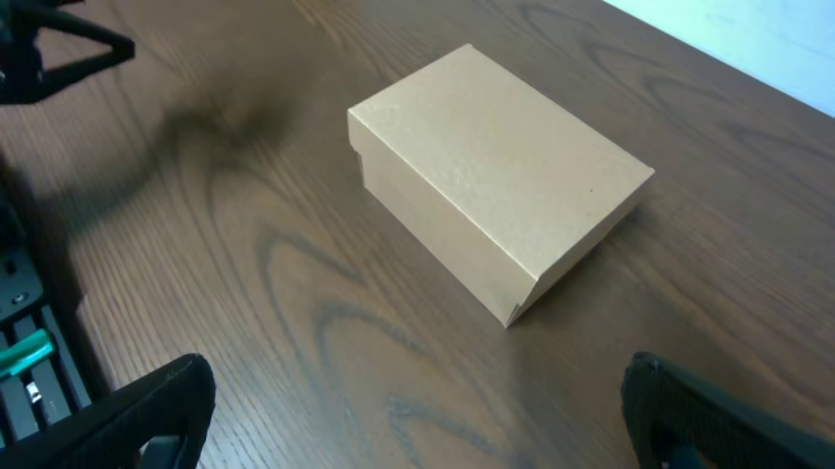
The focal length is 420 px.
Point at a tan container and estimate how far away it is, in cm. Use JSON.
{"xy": [509, 186], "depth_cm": 29.3}
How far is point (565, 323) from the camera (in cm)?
34.8
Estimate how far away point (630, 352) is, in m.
0.336
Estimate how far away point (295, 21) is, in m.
0.569
